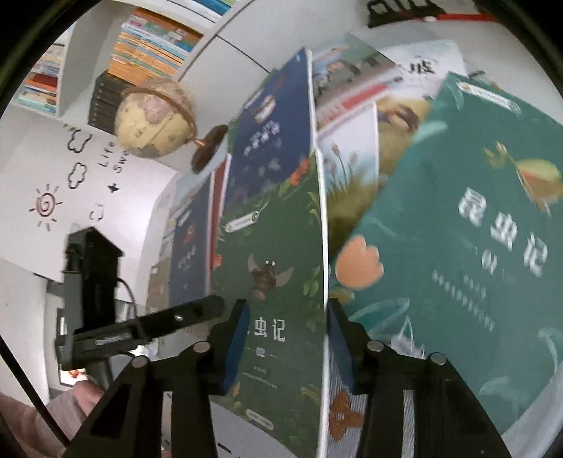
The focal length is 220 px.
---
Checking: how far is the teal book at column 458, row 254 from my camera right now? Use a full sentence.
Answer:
The teal book at column 458, row 254 appears at a camera distance of 9.1 cm.
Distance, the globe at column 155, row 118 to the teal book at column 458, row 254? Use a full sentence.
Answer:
The Euclidean distance from the globe at column 155, row 118 to the teal book at column 458, row 254 measures 46.6 cm.
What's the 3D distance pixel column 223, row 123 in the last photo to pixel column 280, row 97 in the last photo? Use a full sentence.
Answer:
The real-world distance between pixel column 223, row 123 in the last photo and pixel column 280, row 97 in the last photo is approximately 35.5 cm.
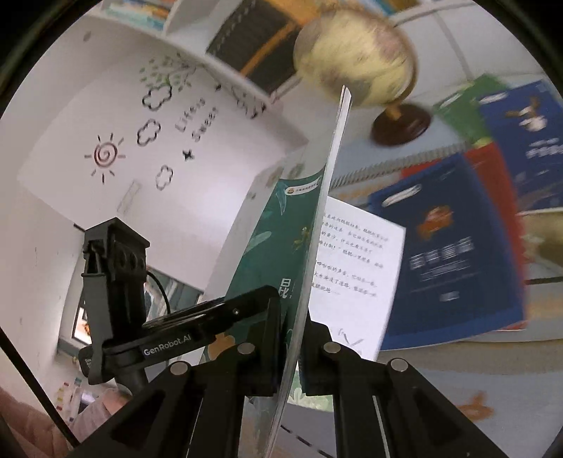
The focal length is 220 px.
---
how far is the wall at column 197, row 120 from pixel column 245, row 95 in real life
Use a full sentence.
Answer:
The estimated distance from the wall at column 197, row 120 to pixel column 245, row 95 is 62.8 cm.
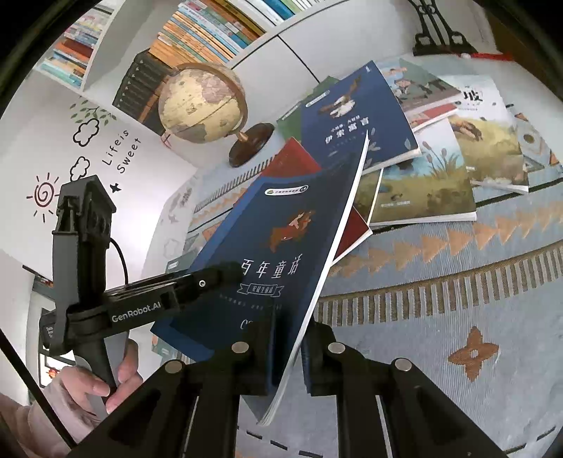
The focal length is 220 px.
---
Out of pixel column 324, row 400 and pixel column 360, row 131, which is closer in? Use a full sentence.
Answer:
Of pixel column 324, row 400 and pixel column 360, row 131, the camera is closer to pixel column 324, row 400.
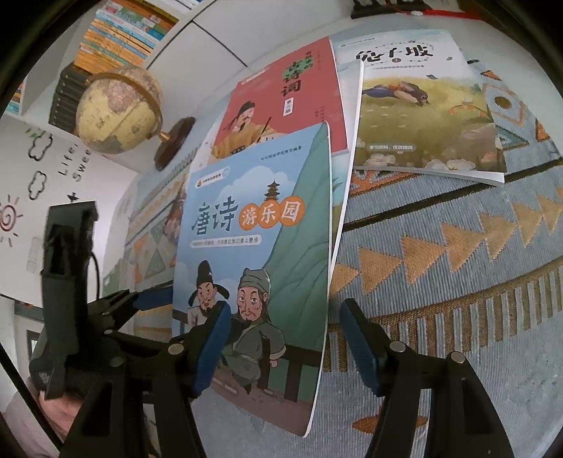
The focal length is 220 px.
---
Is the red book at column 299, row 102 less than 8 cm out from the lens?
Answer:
No
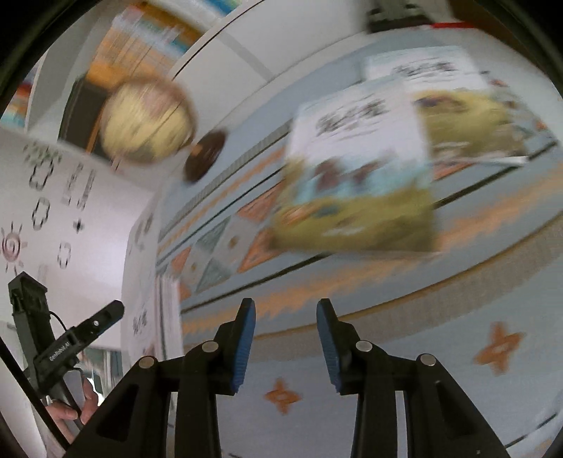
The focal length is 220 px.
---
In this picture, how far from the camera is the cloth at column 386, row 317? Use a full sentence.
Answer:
In camera coordinates, the cloth at column 386, row 317 has a depth of 14.9 cm.
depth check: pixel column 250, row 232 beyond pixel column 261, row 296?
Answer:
Yes
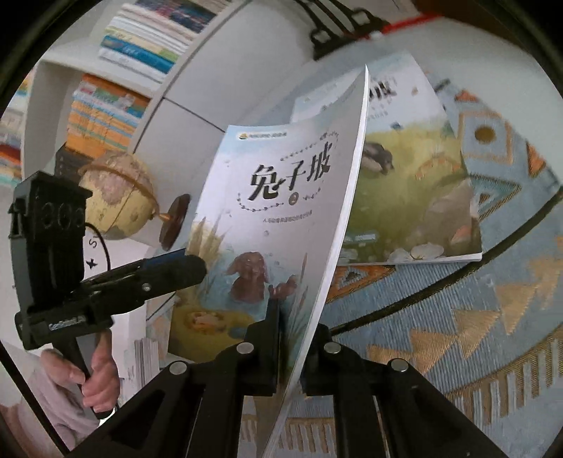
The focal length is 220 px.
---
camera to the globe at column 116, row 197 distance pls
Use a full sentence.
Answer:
Along the camera's viewing axis, the globe at column 116, row 197 is 29.5 cm out.
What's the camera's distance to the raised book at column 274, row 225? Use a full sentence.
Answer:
Along the camera's viewing axis, the raised book at column 274, row 225 is 16.5 cm out.
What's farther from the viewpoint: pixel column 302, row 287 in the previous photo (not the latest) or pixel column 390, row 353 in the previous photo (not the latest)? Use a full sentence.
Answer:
Of the two, pixel column 302, row 287 in the previous photo (not the latest) and pixel column 390, row 353 in the previous photo (not the latest), the farther is pixel column 302, row 287 in the previous photo (not the latest).
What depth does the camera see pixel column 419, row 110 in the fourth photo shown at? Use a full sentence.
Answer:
The depth of pixel column 419, row 110 in the fourth photo shown is 11.2 cm.
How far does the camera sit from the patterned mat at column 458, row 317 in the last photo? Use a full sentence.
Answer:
Seen from the camera, the patterned mat at column 458, row 317 in the last photo lies at a depth of 8.3 cm.
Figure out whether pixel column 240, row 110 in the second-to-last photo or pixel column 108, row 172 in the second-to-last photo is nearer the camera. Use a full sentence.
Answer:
Depth-wise, of pixel column 108, row 172 in the second-to-last photo and pixel column 240, row 110 in the second-to-last photo, the nearer is pixel column 240, row 110 in the second-to-last photo.
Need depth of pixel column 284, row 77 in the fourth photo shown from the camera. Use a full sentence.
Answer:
The distance from the camera to pixel column 284, row 77 in the fourth photo shown is 20.1 cm.
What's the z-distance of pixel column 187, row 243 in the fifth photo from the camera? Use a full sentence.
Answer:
Pixel column 187, row 243 in the fifth photo sits 36.2 cm from the camera.
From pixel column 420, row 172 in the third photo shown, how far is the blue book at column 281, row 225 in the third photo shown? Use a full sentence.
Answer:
Pixel column 420, row 172 in the third photo shown and the blue book at column 281, row 225 in the third photo shown are 15.4 cm apart.
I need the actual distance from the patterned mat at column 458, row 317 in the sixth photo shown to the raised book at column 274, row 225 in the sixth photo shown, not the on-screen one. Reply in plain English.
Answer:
Straight-line distance, the patterned mat at column 458, row 317 in the sixth photo shown to the raised book at column 274, row 225 in the sixth photo shown: 13.9 cm.
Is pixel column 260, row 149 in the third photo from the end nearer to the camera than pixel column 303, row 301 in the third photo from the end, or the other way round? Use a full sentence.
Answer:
When pixel column 303, row 301 in the third photo from the end and pixel column 260, row 149 in the third photo from the end are compared by distance to the camera, the closer is pixel column 303, row 301 in the third photo from the end.
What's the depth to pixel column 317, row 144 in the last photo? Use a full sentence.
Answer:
The distance from the camera to pixel column 317, row 144 in the last photo comes out to 16.1 cm.
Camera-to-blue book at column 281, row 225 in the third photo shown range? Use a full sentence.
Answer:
The blue book at column 281, row 225 in the third photo shown sits 19.7 cm from the camera.
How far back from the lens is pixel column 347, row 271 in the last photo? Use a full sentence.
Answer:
Relative to the camera, pixel column 347, row 271 in the last photo sits at a depth of 14.0 cm.
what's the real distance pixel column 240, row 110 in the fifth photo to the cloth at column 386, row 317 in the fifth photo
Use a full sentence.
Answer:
The real-world distance between pixel column 240, row 110 in the fifth photo and the cloth at column 386, row 317 in the fifth photo is approximately 47.9 cm.
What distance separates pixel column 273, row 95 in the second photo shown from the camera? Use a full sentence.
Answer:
Pixel column 273, row 95 in the second photo shown lies at roughly 46.7 cm from the camera.
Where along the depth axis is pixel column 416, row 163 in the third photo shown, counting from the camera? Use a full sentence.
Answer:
Measured from the camera, pixel column 416, row 163 in the third photo shown is 18.6 cm away.
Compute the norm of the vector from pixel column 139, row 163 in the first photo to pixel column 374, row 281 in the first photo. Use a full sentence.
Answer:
The 3D distance between pixel column 139, row 163 in the first photo and pixel column 374, row 281 in the first photo comes to 212.0 cm.
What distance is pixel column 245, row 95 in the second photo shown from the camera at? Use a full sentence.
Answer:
The camera is separated from pixel column 245, row 95 in the second photo shown by 173.6 cm.
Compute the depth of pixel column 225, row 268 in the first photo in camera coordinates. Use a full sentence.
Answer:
The scene depth at pixel column 225, row 268 in the first photo is 22.9 cm.
